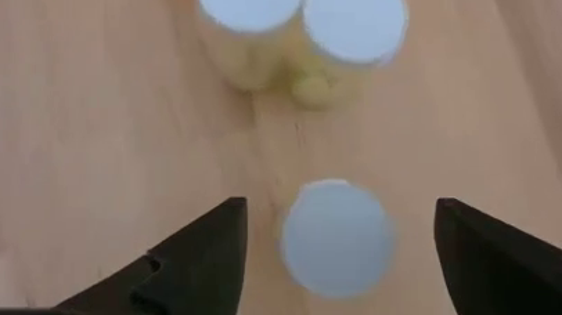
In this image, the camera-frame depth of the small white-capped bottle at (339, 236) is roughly 10.2 centimetres.
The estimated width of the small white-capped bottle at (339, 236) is 2.6 centimetres.
